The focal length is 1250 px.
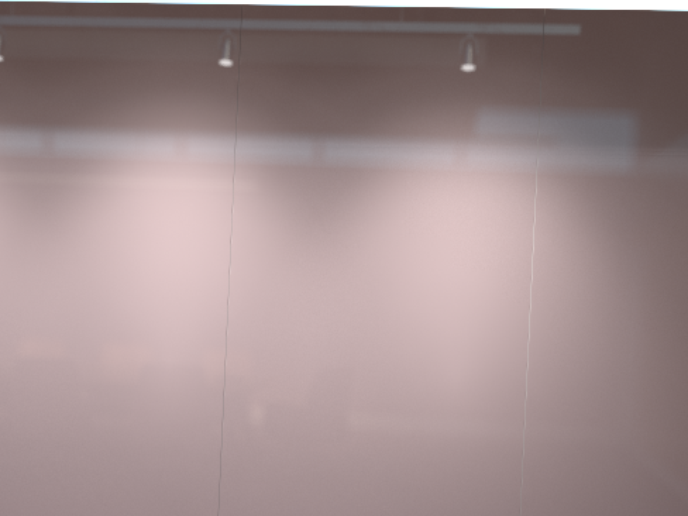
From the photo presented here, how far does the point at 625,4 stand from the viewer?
22.1 feet

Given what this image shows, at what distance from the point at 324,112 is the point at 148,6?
110 centimetres

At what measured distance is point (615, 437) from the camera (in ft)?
20.9

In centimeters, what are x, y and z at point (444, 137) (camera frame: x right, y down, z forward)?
(51, -62, 647)

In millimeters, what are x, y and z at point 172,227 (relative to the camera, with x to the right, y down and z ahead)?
(-907, -160, 6577)

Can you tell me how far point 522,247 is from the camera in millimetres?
6425

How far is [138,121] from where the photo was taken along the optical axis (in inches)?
260

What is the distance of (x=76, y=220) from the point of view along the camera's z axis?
662 centimetres

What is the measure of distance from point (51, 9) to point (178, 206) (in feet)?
4.17

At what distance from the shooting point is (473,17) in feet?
21.3

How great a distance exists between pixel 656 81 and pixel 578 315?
123 centimetres

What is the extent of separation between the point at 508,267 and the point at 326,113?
123 centimetres

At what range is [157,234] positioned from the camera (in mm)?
6585

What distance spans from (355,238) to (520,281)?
2.84 feet

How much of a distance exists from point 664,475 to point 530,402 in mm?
749

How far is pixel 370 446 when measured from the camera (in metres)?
6.46

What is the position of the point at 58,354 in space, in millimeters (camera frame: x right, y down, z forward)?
(-1530, 517, 6611)

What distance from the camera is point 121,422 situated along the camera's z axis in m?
6.57
